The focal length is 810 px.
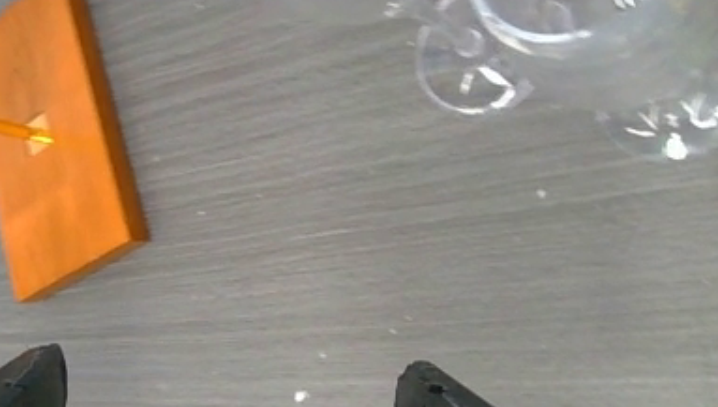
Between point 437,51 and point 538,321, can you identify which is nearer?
point 538,321

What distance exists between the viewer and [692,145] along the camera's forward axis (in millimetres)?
378

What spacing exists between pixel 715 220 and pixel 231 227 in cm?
25.8

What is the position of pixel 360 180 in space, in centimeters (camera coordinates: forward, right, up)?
(45.2, -0.1, 1.2)

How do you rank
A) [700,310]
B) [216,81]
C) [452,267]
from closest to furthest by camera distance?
[700,310], [452,267], [216,81]

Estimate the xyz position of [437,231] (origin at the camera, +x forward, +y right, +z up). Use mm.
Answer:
(428, 39, -15)

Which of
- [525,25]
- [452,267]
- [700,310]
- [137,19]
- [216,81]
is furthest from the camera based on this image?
[137,19]

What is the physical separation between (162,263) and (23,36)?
0.676ft

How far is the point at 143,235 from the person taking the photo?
20.28 inches

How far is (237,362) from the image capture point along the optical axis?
47.7 cm

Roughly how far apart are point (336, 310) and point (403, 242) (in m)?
0.054

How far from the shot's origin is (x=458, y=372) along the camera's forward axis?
41.5 centimetres

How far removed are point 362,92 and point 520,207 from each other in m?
0.110

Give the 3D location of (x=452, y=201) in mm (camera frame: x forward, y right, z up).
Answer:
(426, 46, 0)

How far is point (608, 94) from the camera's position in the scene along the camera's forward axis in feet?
0.881

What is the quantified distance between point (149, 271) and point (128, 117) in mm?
106

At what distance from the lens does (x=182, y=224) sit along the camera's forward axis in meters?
0.508

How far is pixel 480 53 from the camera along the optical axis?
1.404 feet

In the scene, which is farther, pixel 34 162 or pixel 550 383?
pixel 34 162

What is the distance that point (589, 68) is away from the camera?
0.239 metres

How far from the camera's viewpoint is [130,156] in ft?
1.755

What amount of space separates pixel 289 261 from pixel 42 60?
0.245m

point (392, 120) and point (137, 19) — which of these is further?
point (137, 19)
